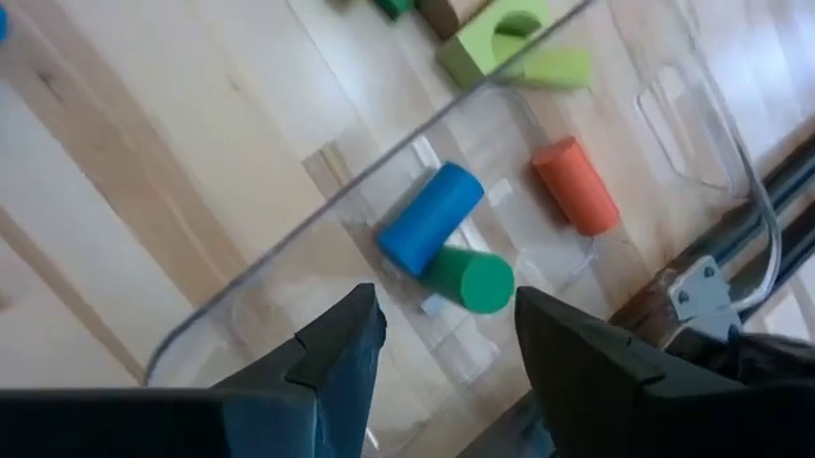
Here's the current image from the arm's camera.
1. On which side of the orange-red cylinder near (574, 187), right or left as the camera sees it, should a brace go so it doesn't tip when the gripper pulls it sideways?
left
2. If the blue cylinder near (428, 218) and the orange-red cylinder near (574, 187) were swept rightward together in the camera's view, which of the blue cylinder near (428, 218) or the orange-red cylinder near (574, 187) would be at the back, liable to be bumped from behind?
the blue cylinder
